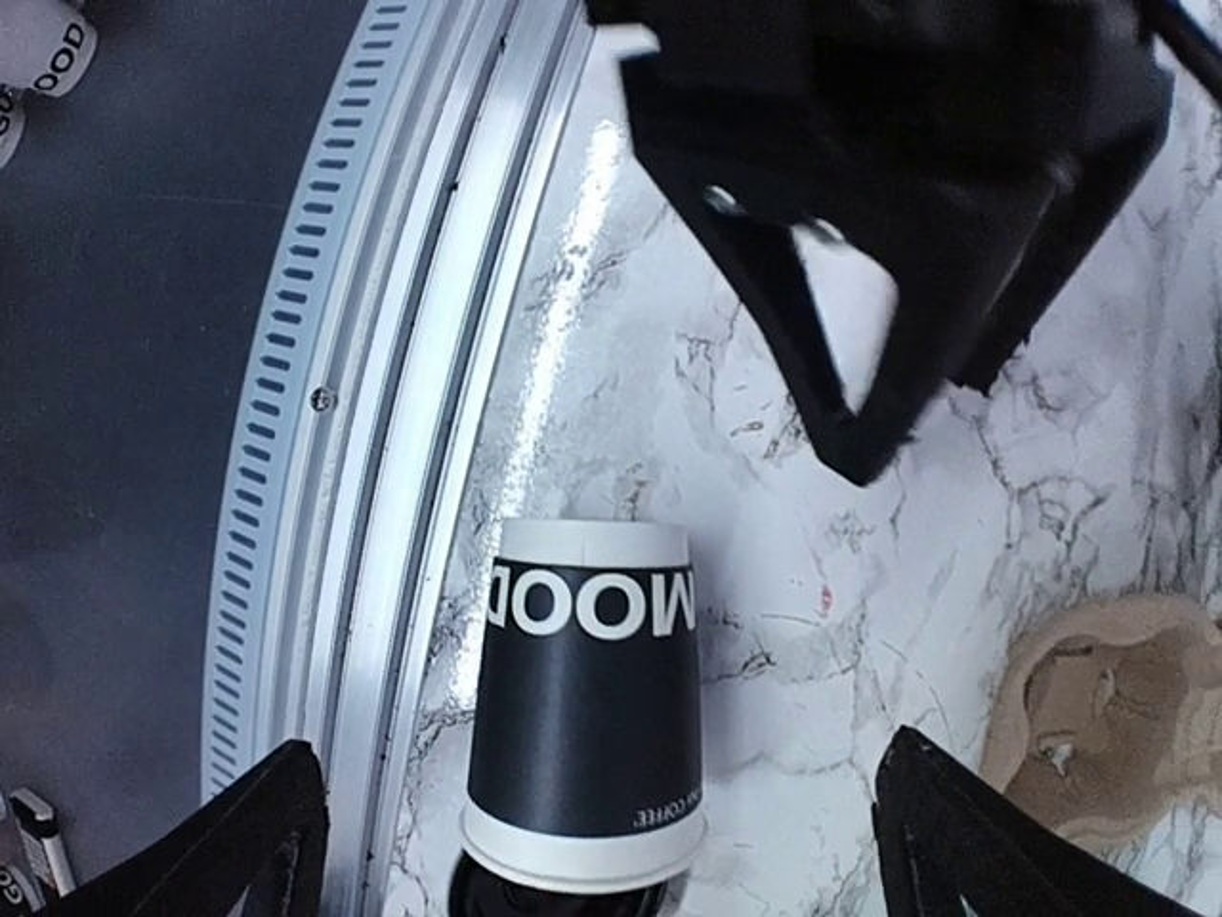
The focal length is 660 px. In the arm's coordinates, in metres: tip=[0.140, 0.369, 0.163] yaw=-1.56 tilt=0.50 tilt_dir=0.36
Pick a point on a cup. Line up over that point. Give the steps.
Cup: at (583, 778)
Going straight down, the gripper lands at: (658, 642)
Gap right in the image: about -0.018 m
Gap up in the image: about -0.036 m
Image right, in the arm's axes = (cos(yaw), sin(yaw)) = (cos(-1.56), sin(-1.56)) = (0.011, -1.000)
Image up, in the arm's axes = (-sin(yaw), cos(yaw)) = (1.000, 0.011)
Move = gap right * image right + gap up * image up = -0.018 * (0.011, -1.000) + (-0.036) * (1.000, 0.011) = (-0.036, 0.018) m
Goal = tip + move = (0.140, 0.369) + (-0.036, 0.018) = (0.104, 0.387) m
Length of the move = sqrt((-0.036)^2 + 0.018^2) = 0.040 m
Lined up before the move (within 0.02 m)? 0.040 >= 0.02, so no
